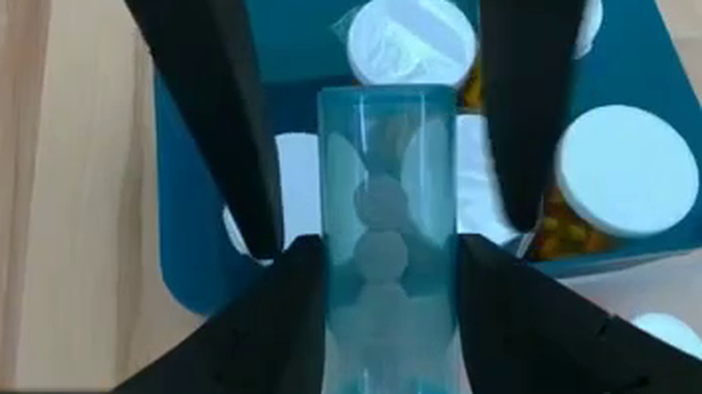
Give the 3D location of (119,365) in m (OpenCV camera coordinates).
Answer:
(-0.089, 0.064, 0.247)

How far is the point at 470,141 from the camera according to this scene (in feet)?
0.686

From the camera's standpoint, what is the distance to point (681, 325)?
0.650ft

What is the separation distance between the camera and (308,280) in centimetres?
8.7

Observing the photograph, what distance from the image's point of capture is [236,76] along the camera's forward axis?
0.288ft

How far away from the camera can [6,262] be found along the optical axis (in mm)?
258

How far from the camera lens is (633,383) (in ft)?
0.203

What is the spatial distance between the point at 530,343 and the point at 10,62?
29.1cm

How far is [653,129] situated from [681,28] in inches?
5.10

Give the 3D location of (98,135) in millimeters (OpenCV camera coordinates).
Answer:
(-113, -27, 279)

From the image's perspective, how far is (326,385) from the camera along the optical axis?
10.3cm

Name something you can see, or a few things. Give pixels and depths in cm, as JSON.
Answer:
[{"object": "teal bin", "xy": [199, 236], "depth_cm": 20.4}, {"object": "slim teal bottle", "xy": [383, 284], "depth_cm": 9.8}]

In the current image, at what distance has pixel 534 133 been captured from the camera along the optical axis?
90 millimetres

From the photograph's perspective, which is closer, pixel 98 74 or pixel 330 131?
pixel 330 131

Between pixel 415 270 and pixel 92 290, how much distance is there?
19.5 cm

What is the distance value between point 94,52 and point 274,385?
272mm

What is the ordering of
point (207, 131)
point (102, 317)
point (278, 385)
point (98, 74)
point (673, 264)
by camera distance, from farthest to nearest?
point (98, 74) > point (102, 317) > point (673, 264) > point (207, 131) > point (278, 385)

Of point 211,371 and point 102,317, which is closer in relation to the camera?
point 211,371
